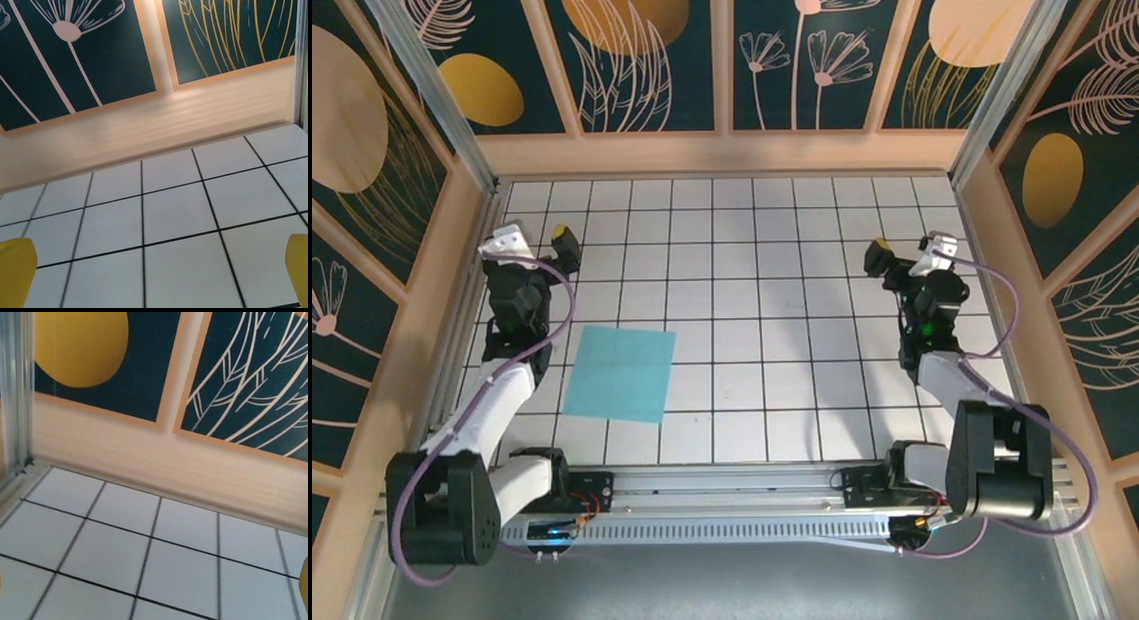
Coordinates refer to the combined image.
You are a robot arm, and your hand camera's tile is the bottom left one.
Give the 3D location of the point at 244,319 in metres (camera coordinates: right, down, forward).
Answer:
(0.122, -0.199, 0.411)

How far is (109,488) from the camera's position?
0.517 m

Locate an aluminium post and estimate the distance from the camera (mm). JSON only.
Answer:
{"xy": [15, 373], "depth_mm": 466}

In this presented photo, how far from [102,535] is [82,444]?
18.7 centimetres

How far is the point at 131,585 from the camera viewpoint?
370 millimetres

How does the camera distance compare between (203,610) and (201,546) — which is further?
(201,546)

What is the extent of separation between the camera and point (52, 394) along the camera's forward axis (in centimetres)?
51.0

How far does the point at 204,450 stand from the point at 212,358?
5.85 inches

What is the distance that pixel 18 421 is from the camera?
0.512 meters

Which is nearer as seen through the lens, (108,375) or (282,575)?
(282,575)

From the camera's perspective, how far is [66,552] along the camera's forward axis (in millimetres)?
391

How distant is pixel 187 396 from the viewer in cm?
47.6

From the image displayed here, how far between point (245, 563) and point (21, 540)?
12.12 inches

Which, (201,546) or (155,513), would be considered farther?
(155,513)

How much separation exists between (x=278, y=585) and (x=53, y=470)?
15.36 inches

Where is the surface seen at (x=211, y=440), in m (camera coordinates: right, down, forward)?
(0.095, -0.042, 0.503)

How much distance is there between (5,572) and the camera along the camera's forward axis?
1.140 ft

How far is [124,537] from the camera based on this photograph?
432 millimetres
